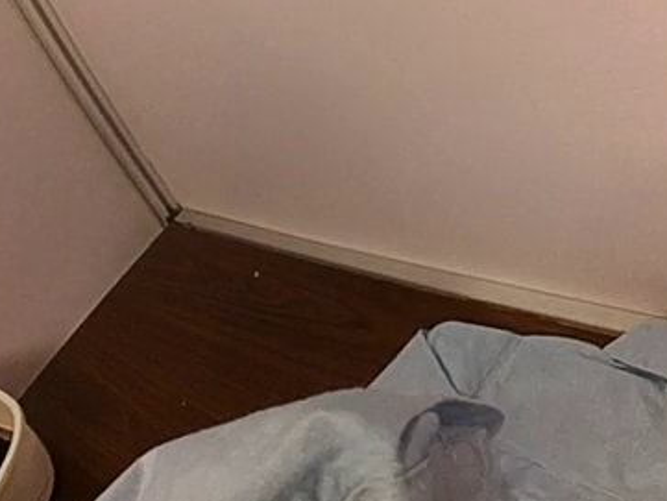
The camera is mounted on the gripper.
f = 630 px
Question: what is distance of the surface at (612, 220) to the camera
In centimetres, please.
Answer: About 40.2 cm

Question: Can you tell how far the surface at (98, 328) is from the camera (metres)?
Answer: About 0.700 m

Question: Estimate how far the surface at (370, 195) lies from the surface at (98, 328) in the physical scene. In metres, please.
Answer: About 0.370 m

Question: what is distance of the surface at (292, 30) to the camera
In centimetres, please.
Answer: About 45.2 cm

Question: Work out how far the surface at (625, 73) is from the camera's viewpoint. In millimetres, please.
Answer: About 314 mm

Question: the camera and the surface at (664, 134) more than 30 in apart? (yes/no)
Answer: No

